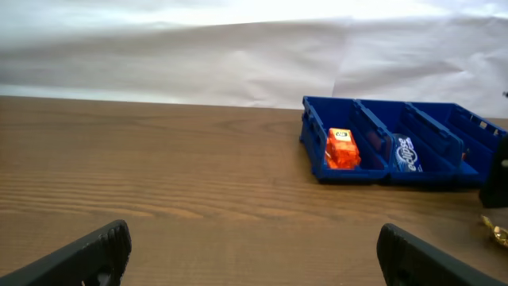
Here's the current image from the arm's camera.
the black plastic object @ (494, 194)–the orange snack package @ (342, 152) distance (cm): 17.5
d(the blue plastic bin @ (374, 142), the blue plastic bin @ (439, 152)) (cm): 10.2
